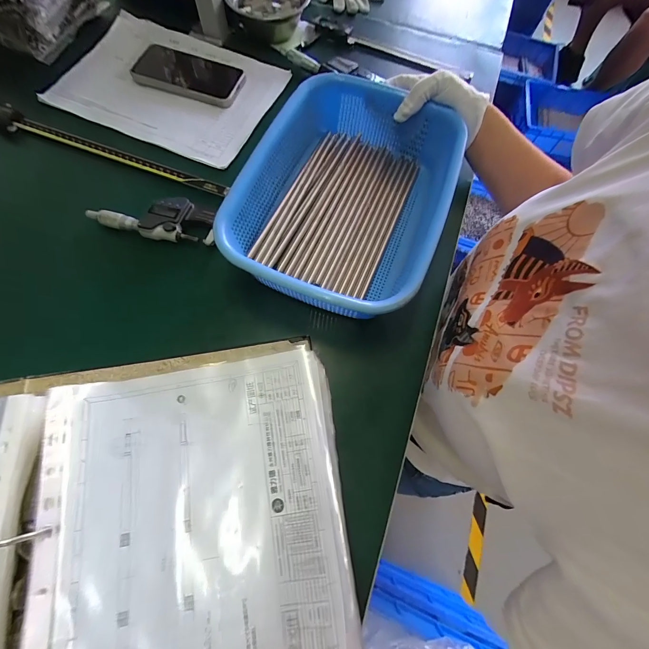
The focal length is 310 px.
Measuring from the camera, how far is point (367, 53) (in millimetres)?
490

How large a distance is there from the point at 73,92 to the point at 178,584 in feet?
1.987

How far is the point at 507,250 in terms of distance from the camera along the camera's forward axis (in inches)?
9.79

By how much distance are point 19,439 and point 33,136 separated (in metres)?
0.391

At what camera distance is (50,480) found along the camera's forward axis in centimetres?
25.3

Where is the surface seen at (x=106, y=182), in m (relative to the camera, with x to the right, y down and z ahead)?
(-0.282, -0.183, 0.405)

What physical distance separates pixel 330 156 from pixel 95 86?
350 millimetres

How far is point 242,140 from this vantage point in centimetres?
43.2

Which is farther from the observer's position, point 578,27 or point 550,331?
point 578,27

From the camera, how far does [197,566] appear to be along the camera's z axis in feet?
0.817

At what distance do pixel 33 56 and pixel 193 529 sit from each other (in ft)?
2.117

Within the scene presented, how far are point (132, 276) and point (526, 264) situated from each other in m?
0.415

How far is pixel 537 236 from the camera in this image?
23.1cm

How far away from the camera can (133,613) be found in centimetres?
23.6

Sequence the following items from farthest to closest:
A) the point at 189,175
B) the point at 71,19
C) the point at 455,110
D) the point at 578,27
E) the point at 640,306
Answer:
1. the point at 578,27
2. the point at 71,19
3. the point at 189,175
4. the point at 455,110
5. the point at 640,306

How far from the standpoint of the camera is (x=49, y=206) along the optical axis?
16.82 inches

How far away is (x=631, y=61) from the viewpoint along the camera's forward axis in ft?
3.564

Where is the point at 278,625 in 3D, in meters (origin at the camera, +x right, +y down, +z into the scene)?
(-0.034, 0.225, 0.234)

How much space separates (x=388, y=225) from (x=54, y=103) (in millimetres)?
482

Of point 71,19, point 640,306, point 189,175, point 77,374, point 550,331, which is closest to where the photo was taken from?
point 640,306

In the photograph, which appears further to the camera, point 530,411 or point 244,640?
point 244,640

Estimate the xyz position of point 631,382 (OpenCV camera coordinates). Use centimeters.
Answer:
(14.9, 2.8, 15.2)

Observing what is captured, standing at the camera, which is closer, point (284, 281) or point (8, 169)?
point (284, 281)
